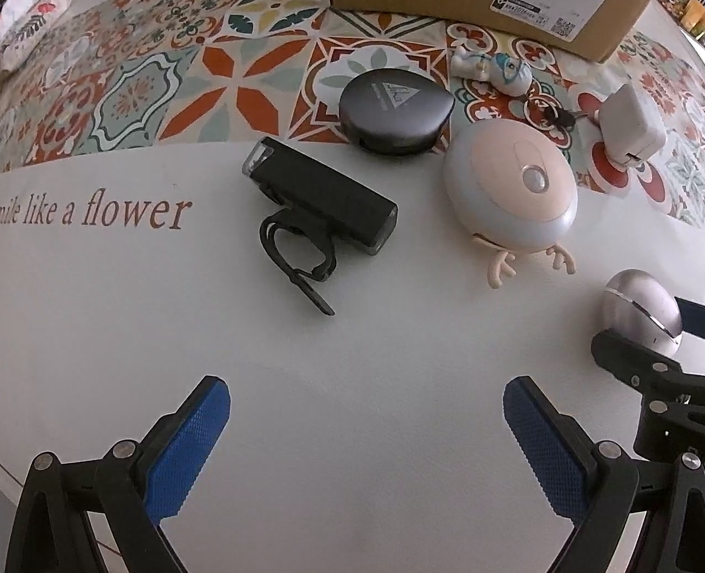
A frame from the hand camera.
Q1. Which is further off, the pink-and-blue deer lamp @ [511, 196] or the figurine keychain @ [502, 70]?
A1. The figurine keychain

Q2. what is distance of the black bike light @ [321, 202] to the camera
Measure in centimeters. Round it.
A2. 13 cm

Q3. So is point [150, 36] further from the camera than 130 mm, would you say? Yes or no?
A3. Yes

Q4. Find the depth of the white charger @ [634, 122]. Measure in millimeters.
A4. 130 mm

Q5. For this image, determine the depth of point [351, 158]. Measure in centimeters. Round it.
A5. 17 cm

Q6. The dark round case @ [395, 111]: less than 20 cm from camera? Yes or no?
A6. Yes

